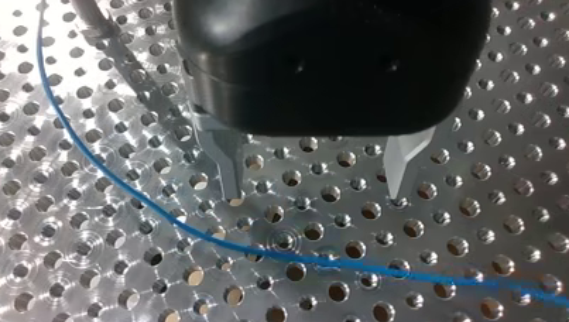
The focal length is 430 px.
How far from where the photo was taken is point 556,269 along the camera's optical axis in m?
0.18

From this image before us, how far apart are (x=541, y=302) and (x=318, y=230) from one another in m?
0.10

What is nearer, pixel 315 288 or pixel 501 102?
pixel 315 288

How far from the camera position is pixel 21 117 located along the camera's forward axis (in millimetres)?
225

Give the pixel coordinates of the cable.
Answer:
(192, 226)

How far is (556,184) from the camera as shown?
0.20 metres

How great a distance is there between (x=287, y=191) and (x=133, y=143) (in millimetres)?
82

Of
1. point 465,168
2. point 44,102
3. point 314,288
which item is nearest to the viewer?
point 314,288

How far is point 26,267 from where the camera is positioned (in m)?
0.19

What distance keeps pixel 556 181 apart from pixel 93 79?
239mm

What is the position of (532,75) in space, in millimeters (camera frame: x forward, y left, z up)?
(227, -130, 45)

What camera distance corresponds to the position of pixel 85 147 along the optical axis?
21.6 cm

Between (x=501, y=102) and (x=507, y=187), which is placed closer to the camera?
(x=507, y=187)

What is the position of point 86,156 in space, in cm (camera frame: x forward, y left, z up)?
(21.4, 9.8, 0.2)

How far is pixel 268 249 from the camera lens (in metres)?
0.19

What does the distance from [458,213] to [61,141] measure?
196 mm

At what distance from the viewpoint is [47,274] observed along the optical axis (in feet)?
0.62

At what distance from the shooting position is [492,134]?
213mm
